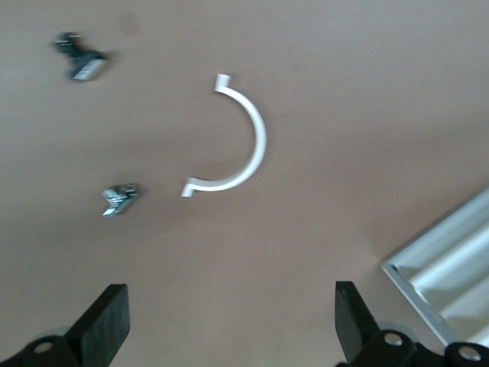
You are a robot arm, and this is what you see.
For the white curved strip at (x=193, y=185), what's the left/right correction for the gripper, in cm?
left by 8.6
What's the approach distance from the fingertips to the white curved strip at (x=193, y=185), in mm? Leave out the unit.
377
